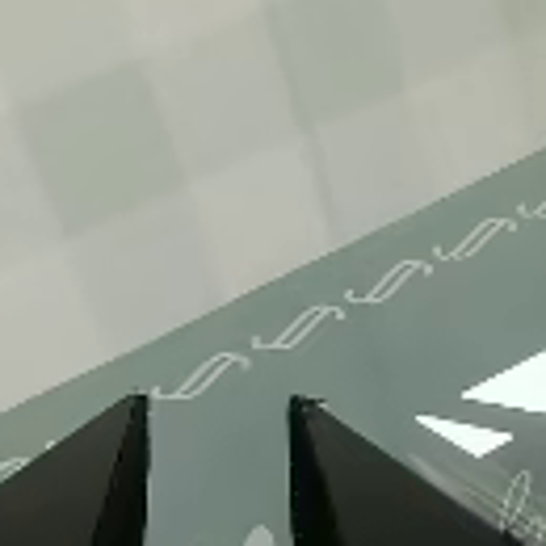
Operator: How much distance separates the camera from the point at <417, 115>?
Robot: Roughly 0.325 m.
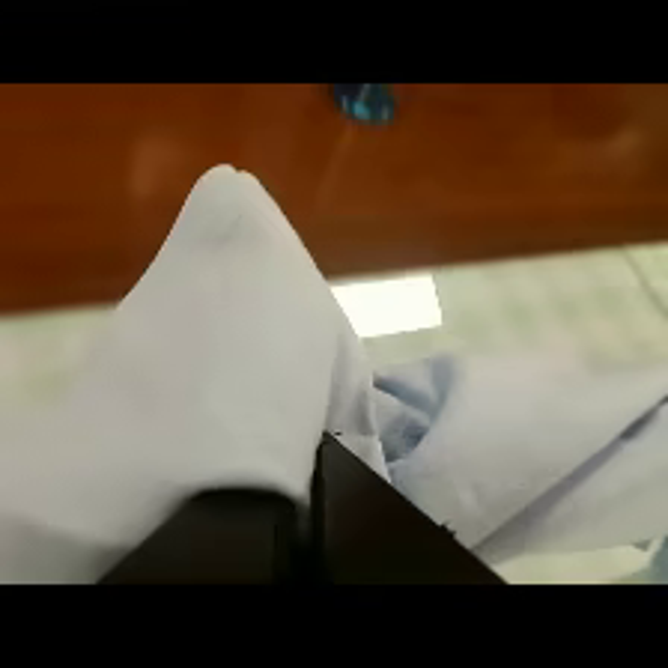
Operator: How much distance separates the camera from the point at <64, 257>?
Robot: Roughly 0.577 m.
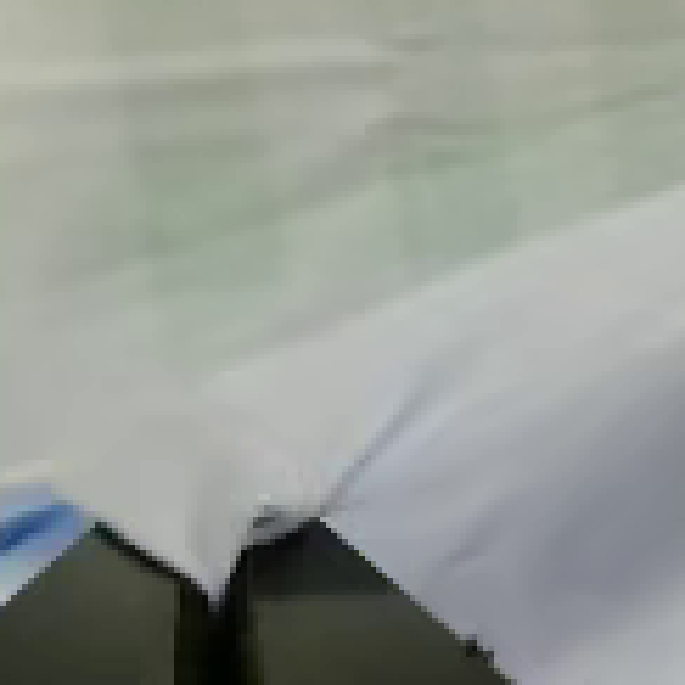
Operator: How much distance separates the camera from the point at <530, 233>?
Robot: Roughly 0.389 m.
